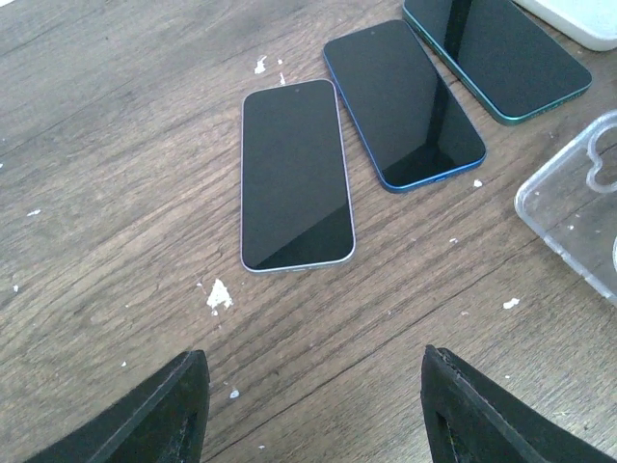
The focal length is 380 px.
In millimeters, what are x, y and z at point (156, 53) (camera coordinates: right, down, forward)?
(-142, -165, 341)

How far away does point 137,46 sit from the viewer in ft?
1.15

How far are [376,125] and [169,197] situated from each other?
0.15 metres

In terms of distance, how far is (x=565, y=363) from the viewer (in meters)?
0.19

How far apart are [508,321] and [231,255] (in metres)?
0.17

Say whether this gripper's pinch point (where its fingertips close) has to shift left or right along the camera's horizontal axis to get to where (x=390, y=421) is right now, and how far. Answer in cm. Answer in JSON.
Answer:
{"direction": "right", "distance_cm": 3.9}

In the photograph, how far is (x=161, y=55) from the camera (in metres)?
0.34

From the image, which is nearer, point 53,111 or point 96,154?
point 96,154

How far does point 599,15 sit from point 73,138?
0.42 meters

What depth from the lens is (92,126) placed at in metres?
0.31

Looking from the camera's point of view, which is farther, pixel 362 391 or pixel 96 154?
pixel 96 154

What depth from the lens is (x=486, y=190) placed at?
0.24m

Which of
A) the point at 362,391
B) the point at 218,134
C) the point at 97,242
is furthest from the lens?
the point at 218,134

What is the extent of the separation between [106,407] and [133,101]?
238 mm

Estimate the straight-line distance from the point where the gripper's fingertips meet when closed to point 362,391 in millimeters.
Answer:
116

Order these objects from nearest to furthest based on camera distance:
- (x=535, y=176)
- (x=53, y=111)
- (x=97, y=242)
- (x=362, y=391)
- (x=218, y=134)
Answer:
(x=362, y=391) < (x=535, y=176) < (x=97, y=242) < (x=218, y=134) < (x=53, y=111)

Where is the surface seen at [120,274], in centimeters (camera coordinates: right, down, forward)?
(-12.6, 2.6, 24.7)

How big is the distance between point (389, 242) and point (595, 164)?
0.454 ft

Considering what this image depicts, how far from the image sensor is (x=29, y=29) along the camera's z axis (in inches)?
15.24

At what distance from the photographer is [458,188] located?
24.0 cm

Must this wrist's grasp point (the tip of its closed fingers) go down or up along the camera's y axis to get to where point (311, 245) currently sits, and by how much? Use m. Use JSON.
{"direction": "up", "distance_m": 0.028}

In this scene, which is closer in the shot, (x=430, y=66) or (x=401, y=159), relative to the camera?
(x=401, y=159)

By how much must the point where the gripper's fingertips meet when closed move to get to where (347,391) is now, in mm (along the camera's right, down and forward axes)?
(18, 48, 103)

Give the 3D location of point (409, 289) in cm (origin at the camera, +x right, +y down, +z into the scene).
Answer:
(5.6, 3.2, 21.7)

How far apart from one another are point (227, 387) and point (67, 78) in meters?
0.32

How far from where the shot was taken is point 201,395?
0.09 m

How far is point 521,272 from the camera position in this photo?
0.21 m
